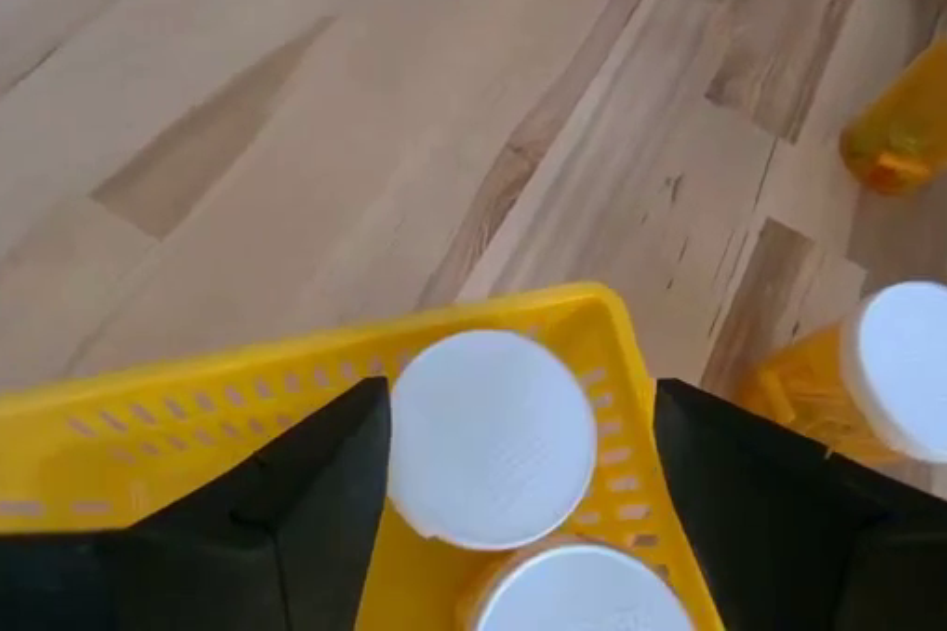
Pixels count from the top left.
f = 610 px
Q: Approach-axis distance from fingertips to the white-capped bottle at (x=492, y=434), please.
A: 1.2 centimeters
